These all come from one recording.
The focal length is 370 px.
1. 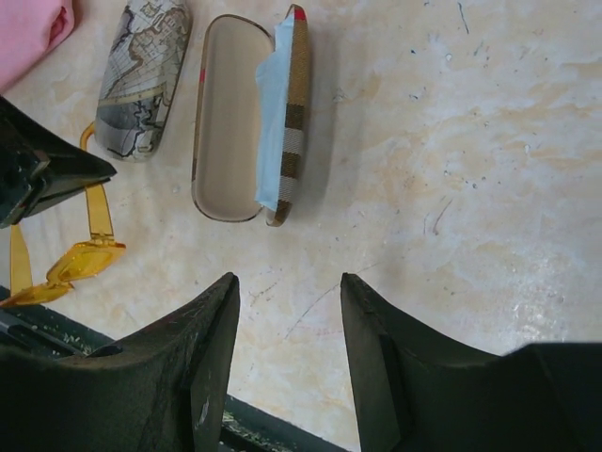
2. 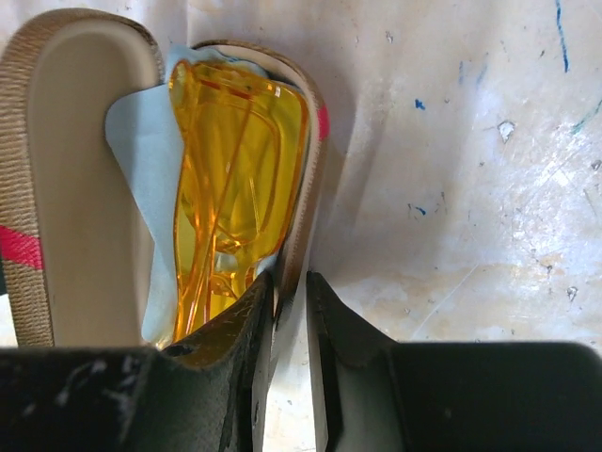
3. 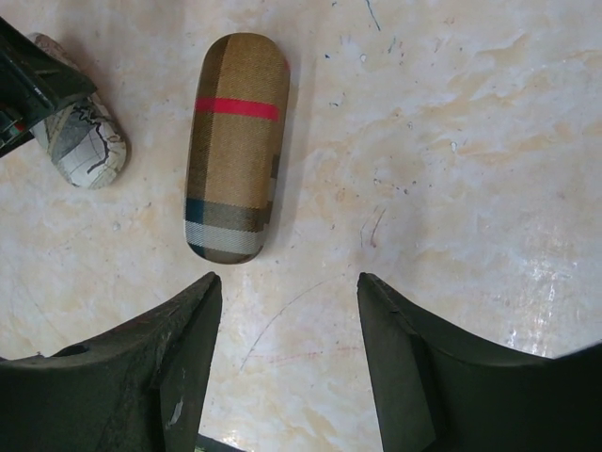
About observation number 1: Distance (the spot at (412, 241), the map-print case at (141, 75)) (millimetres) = 269
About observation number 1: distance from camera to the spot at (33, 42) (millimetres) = 405
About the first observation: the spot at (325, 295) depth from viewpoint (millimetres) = 291
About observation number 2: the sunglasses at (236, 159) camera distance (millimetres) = 128
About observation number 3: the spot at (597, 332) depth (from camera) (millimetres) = 203
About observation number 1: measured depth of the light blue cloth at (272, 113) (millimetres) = 280
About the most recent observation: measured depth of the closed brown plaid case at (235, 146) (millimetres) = 242
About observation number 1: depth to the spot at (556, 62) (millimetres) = 236
